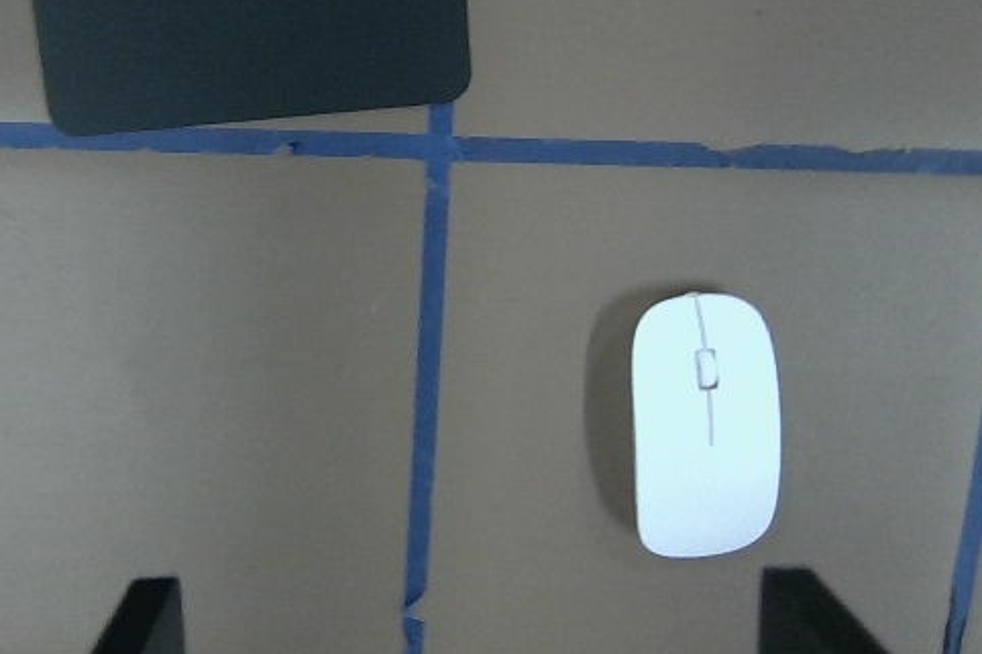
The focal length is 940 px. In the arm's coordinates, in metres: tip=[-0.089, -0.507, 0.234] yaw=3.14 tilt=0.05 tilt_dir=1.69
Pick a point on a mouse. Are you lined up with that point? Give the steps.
Mouse: pixel (705, 388)
Going straight down, the gripper lands at: (423, 312)
Error right in the picture: about 0.110 m
Error up in the picture: about -0.028 m
Picture right, in the arm's axes = (cos(yaw), sin(yaw)) = (cos(3.14), sin(3.14)) = (-1.000, 0.002)
Picture up, in the arm's axes = (-sin(yaw), cos(yaw)) = (-0.002, -1.000)
Move = error right * picture right + error up * picture up = 0.110 * (-1.000, 0.002) + (-0.028) * (-0.002, -1.000) = (-0.110, 0.028) m
Goal = tip + move = (-0.089, -0.507) + (-0.110, 0.028) = (-0.199, -0.479) m
Distance to move = sqrt((-0.110)^2 + 0.028^2) = 0.114 m
Lined up (within 0.02 m)? 0.114 >= 0.02, so no
